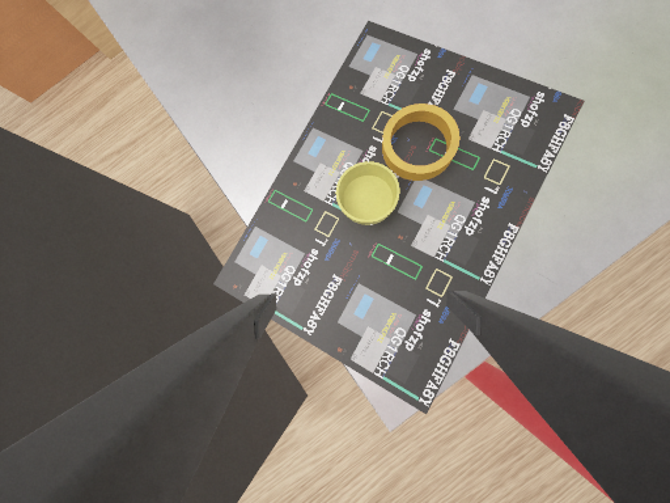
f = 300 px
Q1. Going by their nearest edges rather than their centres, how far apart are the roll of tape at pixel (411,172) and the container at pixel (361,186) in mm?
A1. 12 mm

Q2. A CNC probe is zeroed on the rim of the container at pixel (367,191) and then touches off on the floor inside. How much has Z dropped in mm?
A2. 28 mm

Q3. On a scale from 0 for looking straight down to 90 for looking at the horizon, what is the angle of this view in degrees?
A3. 11 degrees

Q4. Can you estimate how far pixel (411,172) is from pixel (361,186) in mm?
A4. 67 mm

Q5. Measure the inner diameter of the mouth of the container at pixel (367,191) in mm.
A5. 73 mm

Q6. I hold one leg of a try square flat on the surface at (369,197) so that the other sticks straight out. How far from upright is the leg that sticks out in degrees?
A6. 0 degrees

